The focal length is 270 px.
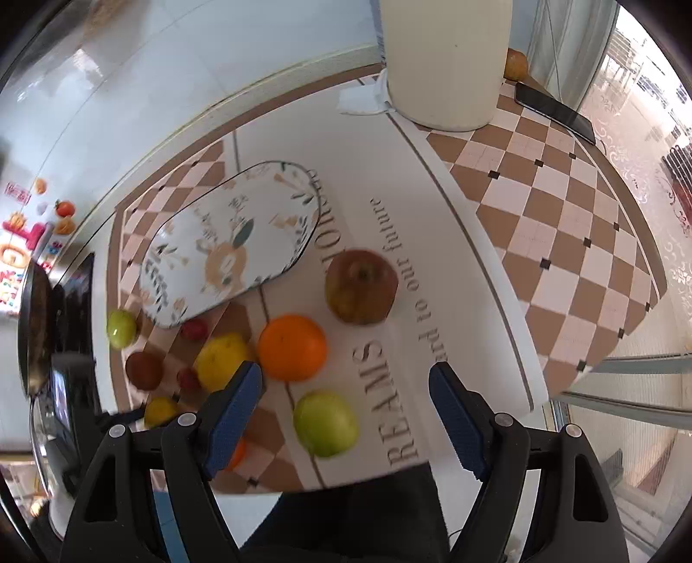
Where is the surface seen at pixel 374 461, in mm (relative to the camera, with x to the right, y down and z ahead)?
(29, 162, 221)

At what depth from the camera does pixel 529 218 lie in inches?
9.45

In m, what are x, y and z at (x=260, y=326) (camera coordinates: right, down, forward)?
(-0.090, 0.034, 0.275)

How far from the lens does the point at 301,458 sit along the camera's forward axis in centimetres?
23.6

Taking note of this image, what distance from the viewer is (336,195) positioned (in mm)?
292

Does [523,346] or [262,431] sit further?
[262,431]

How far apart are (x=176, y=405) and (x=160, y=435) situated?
26.8 centimetres

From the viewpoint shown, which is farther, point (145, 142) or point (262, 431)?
point (145, 142)

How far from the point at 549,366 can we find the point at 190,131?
62.3 centimetres

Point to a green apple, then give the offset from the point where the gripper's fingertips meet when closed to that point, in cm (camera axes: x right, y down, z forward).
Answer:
(325,422), offset (-1.6, 6.7, 6.8)

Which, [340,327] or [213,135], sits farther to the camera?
[213,135]

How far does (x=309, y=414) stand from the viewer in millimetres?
203

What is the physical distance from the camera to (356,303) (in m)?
0.210

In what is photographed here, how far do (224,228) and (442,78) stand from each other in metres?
0.317

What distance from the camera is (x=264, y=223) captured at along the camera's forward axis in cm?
29.4

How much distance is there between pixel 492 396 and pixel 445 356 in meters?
0.065

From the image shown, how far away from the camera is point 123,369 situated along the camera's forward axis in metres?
0.310

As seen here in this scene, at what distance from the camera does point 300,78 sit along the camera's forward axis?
34.3cm
